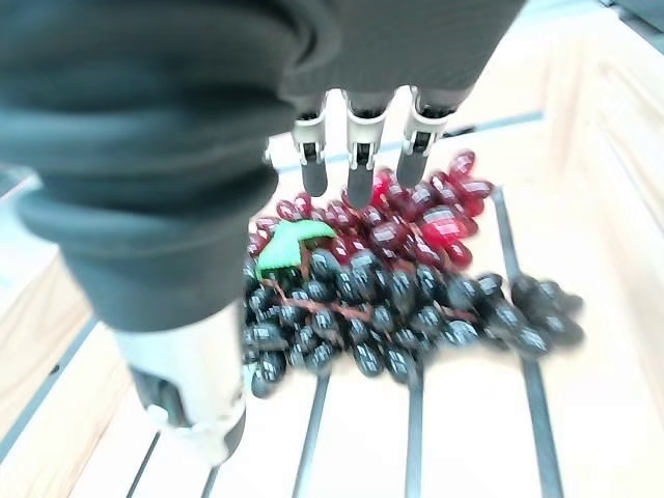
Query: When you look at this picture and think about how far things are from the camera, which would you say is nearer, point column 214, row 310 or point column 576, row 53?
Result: Point column 214, row 310
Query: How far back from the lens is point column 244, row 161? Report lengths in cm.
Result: 5.4 centimetres
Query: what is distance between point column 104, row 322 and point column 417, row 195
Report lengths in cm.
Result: 23.2 centimetres
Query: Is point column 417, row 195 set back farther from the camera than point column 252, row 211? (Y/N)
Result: Y
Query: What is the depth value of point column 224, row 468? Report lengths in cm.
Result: 21.5 centimetres
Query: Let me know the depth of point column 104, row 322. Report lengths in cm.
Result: 6.1 centimetres
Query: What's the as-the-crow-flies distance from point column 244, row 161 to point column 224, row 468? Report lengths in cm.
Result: 22.4 centimetres
